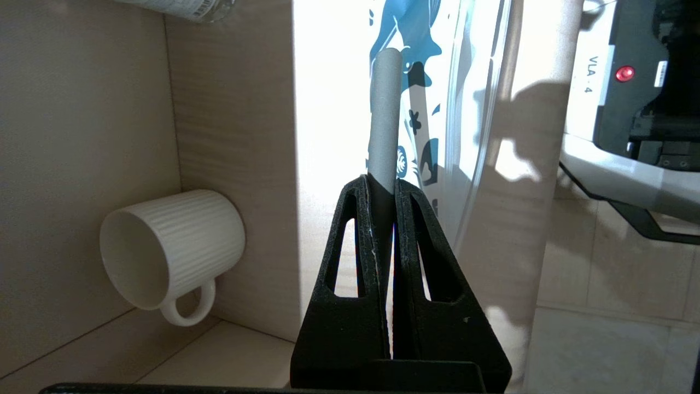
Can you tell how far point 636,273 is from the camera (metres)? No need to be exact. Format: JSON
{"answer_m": 0.87}
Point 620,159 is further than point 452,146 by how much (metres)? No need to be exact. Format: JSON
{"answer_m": 0.38}
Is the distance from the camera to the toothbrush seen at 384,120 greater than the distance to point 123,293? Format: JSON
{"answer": false}
